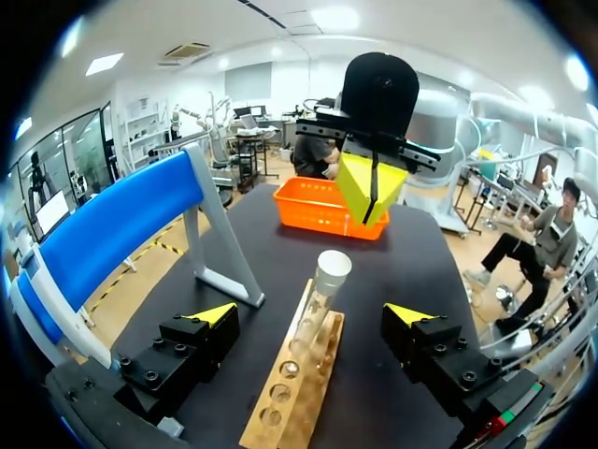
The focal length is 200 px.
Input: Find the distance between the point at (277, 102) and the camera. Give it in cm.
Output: 453.8cm.
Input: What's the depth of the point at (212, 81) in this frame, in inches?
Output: 158.5in.
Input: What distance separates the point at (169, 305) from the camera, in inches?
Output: 12.0in.
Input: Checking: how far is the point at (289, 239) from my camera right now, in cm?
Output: 49.0cm.
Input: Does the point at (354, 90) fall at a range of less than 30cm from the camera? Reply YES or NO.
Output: YES.
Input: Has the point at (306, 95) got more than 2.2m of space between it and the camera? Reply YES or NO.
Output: YES.
